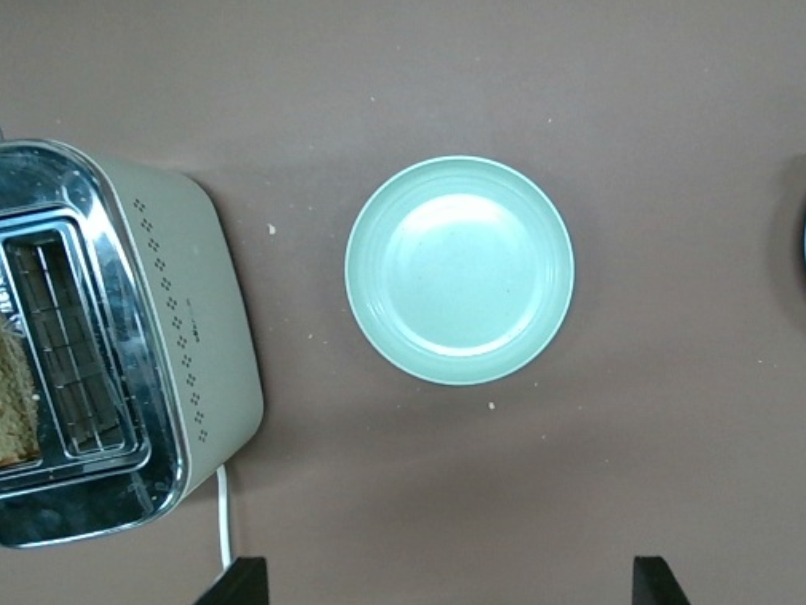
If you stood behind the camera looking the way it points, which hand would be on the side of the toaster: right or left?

left

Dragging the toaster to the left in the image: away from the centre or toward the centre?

away from the centre

